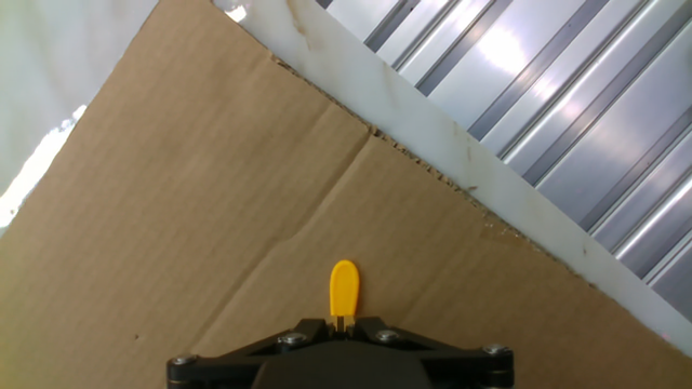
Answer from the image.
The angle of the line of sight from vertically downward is 8°.
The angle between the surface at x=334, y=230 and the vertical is 89°.
